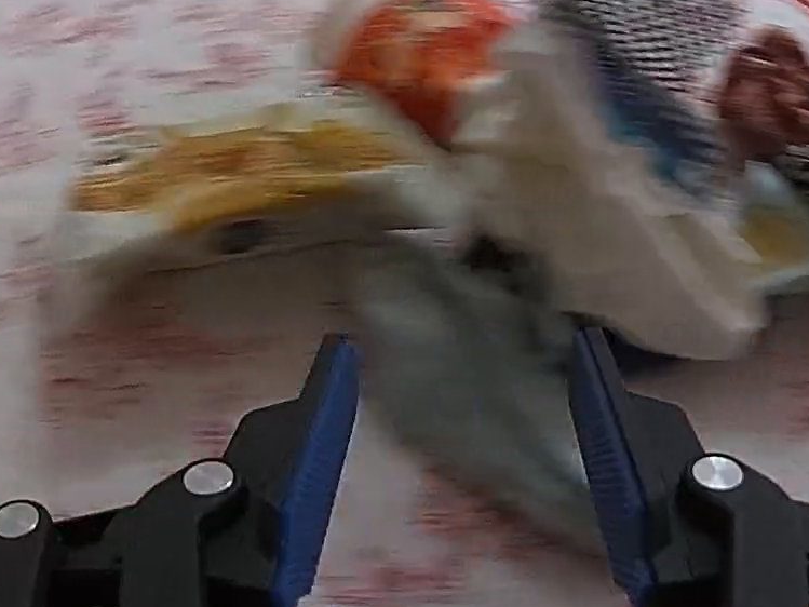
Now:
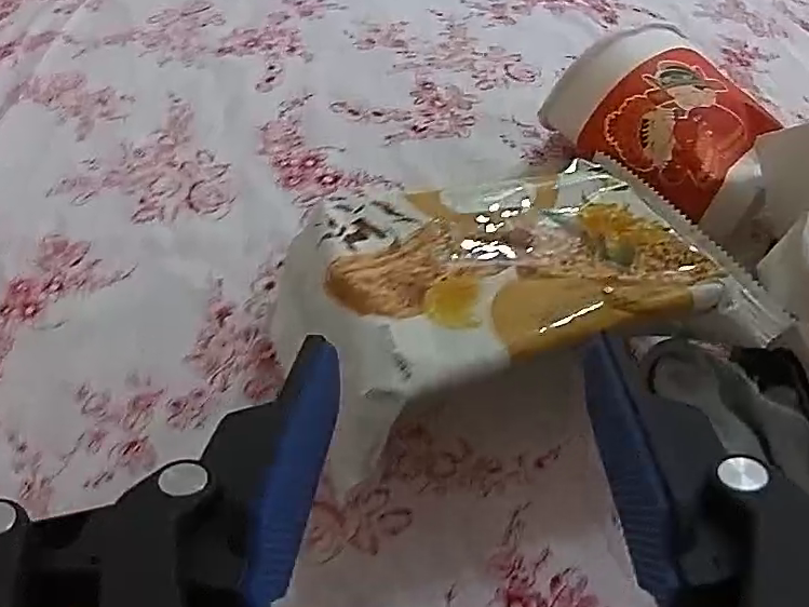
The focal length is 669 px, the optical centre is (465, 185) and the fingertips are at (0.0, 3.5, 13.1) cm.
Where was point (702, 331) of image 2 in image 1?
[392, 215]
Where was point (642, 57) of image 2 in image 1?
out of view
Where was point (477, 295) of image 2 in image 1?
[177, 192]
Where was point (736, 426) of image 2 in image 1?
[424, 305]
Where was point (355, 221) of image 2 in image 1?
[115, 151]
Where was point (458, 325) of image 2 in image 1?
[148, 212]
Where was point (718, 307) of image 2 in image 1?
[394, 188]
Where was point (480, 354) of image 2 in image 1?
[152, 235]
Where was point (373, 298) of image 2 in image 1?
[101, 201]
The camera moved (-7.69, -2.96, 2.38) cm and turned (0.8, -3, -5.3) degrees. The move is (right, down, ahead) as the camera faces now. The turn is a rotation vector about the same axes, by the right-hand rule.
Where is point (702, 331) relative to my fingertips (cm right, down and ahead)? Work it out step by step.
In image 1: (392, 215)
Lens distortion: significant, but it mostly cancels in the depth
With the camera's turn undone = (392, 215) rotated by (-0.8, 3, 5.3) degrees = (424, 219)
Parallax in x = 424 - 702 = -278 px
Pixels from centre = 424 - 465 = -41 px
Depth = (focal length × move right - pixels from centre × move ahead) / parallax = (669 × (-7.69) - (-41) × 2.38) / (-278) = (-5144.61 - (-97.58)) / (-278) = -5047.03 / (-278) = 18.2 cm
Right of the camera ≈ 6.8 cm
Down from the camera ≈ 4.2 cm
Offset = (right, down, depth) - fingertips = (6.8, 4.2, 18.2) - (0.0, 3.5, 13.1) = (6.8, 0.7, 5.1) cm
Would the fingertips close on that exact spot? no
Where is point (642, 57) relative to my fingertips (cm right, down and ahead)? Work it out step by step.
In image 1: out of view, so can't triangulate
Depth ≈ 25.0 cm
Right of the camera ≈ 6.9 cm
Down from the camera ≈ -5.0 cm
Offset = (right, down, depth) - fingertips = (6.9, -5.0, 25.0) - (0.0, 3.5, 13.1) = (6.9, -8.5, 11.9) cm
Would the fingertips close on that exact spot? no
